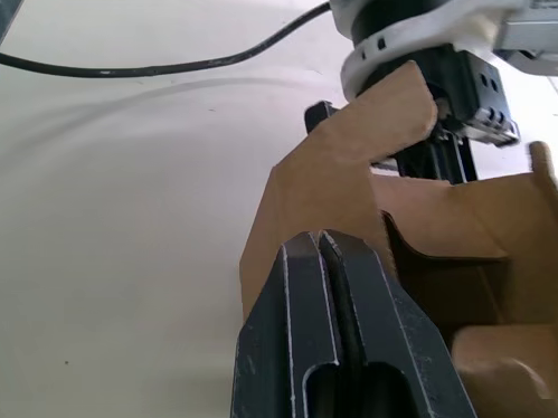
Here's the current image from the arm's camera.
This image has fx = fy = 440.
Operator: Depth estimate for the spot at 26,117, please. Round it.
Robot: About 20 centimeters.
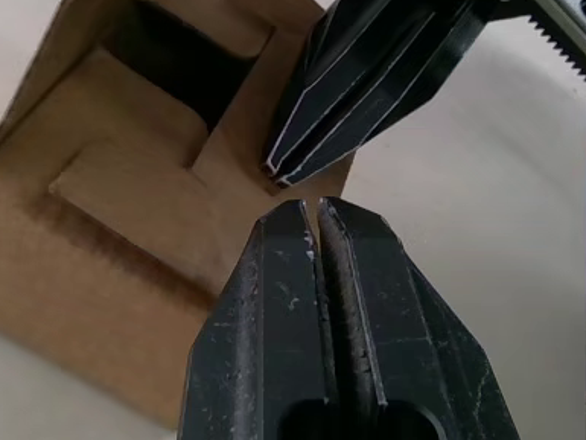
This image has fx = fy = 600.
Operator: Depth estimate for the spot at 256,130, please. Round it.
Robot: About 13 centimeters.
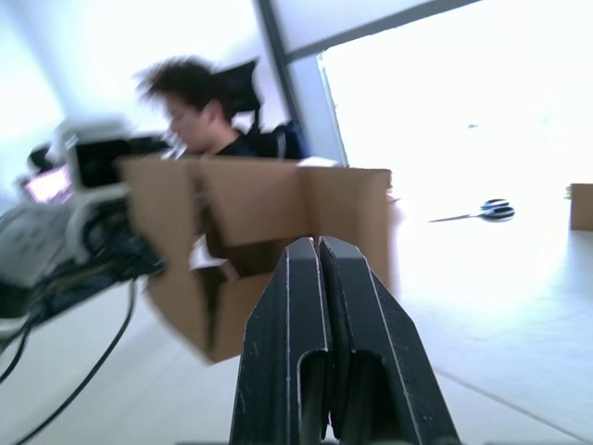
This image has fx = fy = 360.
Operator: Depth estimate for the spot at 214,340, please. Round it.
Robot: About 16 centimeters.
